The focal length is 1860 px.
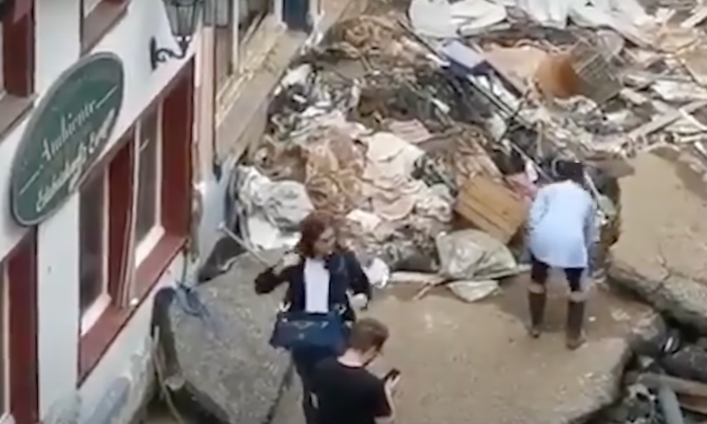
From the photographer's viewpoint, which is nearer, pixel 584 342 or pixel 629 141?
pixel 584 342

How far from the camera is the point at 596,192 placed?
15.6m

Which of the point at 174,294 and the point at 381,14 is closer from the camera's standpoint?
the point at 174,294

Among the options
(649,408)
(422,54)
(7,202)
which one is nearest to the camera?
(7,202)

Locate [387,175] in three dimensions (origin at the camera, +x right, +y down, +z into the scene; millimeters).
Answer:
(283, -304, 15539)

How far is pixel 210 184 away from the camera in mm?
14039

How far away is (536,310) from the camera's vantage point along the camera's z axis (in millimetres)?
13422

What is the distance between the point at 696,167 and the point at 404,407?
194 inches

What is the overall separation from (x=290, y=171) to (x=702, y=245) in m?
3.42

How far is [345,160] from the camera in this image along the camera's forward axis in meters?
15.6

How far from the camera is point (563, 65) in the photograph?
18.3 meters

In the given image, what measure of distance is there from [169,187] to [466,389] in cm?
254

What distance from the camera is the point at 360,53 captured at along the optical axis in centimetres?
1814

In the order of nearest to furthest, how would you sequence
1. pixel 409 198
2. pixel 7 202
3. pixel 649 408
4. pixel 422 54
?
pixel 7 202
pixel 649 408
pixel 409 198
pixel 422 54

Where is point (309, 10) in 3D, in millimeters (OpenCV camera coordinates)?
(-419, -1920, 17750)

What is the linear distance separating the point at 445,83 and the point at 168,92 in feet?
17.2

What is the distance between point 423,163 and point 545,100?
2408 millimetres

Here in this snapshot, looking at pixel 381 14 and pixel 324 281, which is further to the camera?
pixel 381 14

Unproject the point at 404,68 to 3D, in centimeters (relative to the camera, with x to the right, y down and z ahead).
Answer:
(49, -138, 1788)

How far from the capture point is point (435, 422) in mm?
12320

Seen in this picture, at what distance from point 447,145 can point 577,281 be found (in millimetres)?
3389

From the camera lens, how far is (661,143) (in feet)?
55.4

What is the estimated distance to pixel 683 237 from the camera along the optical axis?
1476 cm
